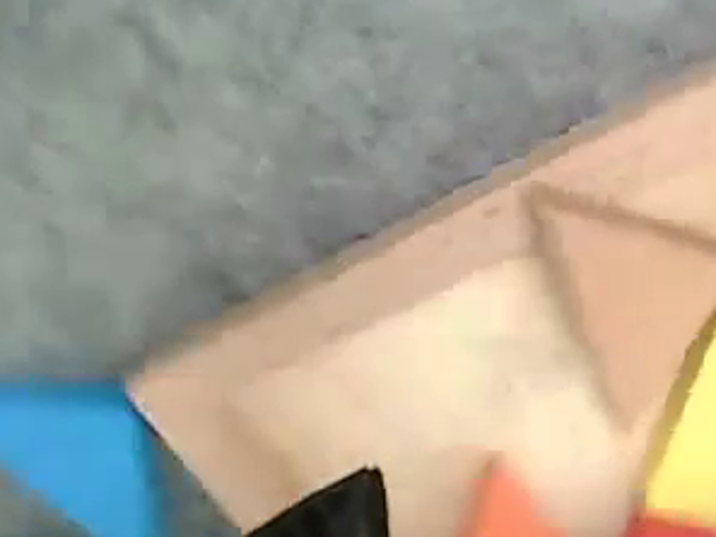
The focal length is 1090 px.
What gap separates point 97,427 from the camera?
0.191 m

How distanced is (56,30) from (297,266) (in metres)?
0.051

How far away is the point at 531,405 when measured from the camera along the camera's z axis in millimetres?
195

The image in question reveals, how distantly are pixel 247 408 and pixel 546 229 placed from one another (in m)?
0.063

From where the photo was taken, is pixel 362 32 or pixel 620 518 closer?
pixel 362 32

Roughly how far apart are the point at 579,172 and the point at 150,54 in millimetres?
67

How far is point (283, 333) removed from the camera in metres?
0.187

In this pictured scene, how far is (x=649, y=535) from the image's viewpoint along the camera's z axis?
204 mm

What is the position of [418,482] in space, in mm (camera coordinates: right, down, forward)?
(11, 41, 205)

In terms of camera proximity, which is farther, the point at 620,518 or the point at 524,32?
the point at 620,518

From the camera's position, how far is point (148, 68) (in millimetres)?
166

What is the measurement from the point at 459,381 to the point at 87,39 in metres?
0.083

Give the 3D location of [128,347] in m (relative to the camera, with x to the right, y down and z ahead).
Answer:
(-0.039, 0.014, 0.192)

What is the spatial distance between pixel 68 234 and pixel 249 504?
0.194 feet

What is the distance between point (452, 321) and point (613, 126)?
43 millimetres

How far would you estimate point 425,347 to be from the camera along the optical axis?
189 millimetres

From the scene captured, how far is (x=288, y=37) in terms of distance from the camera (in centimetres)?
16.4

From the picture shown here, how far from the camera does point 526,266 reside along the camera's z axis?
18.1 centimetres

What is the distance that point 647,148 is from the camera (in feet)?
0.552

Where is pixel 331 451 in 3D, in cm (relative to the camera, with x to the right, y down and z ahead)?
(-0.5, 3.4, 20.1)
